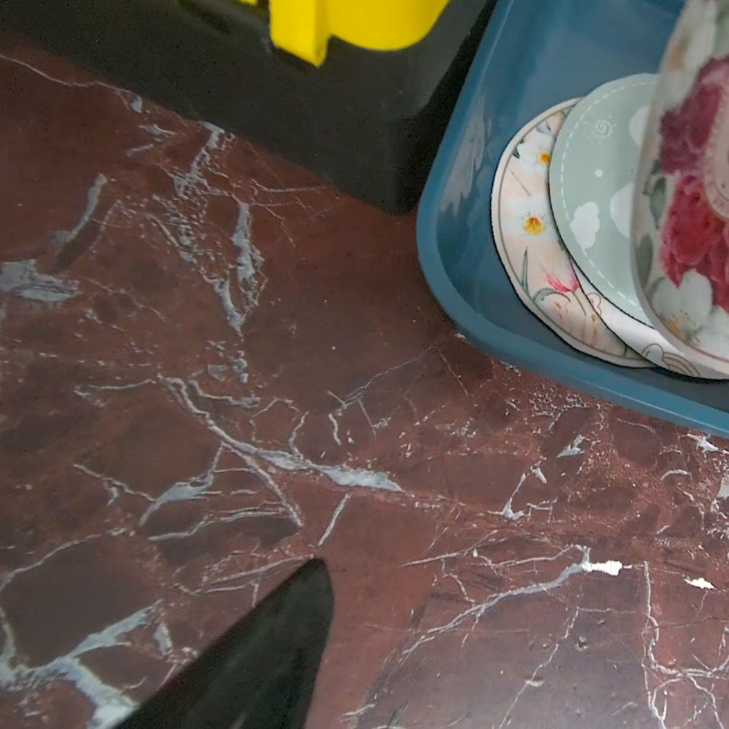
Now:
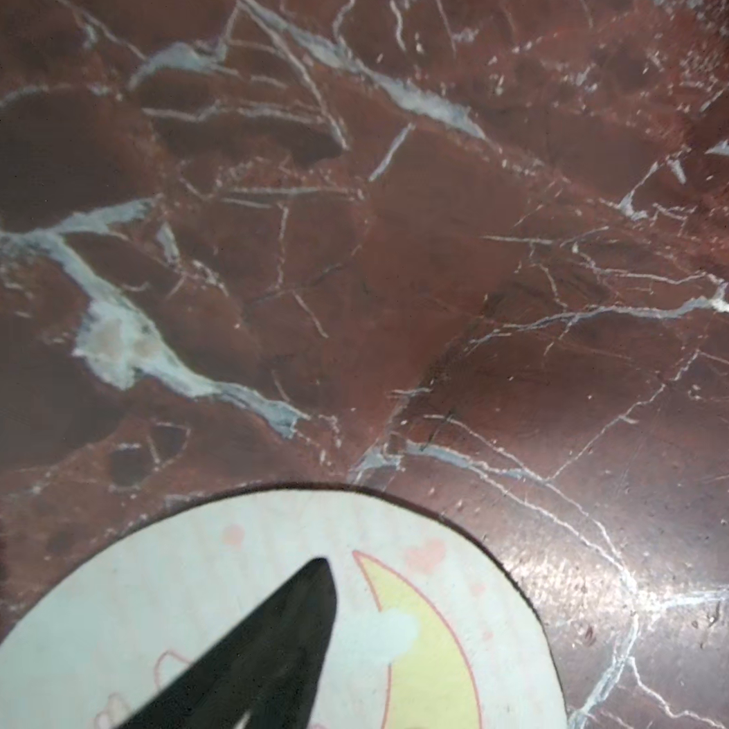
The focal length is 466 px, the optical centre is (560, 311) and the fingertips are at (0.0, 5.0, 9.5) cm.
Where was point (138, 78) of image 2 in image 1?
[147, 515]
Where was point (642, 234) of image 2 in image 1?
[522, 528]
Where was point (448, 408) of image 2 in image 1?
[390, 716]
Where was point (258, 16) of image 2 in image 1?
[236, 448]
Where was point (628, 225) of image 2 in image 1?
[511, 524]
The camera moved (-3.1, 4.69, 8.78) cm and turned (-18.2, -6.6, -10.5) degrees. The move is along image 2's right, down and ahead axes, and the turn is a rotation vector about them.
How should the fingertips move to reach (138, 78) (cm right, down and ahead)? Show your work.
In image 1: (147, 515)
Lens distortion: small, but non-square pixels can throw off triangulation
Depth ≈ 13.7 cm
Right of the camera ≈ -12.5 cm
Down from the camera ≈ -6.4 cm
From the fingertips = (right, down, depth) − fingertips = (-12.5, -6.4, 13.7) − (0.0, 5.0, 9.5) = (-12.5, -11.4, 4.2) cm
Would the fingertips close on that exact spot? no
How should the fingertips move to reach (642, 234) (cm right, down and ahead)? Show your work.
In image 1: (522, 528)
Lens distortion: small, but non-square pixels can throw off triangulation
Depth ≈ 16.3 cm
Right of the camera ≈ 2.9 cm
Down from the camera ≈ -2.5 cm
From the fingertips = (right, down, depth) − fingertips = (2.9, -2.5, 16.3) − (0.0, 5.0, 9.5) = (2.9, -7.5, 6.8) cm
Would the fingertips close on that exact spot? no
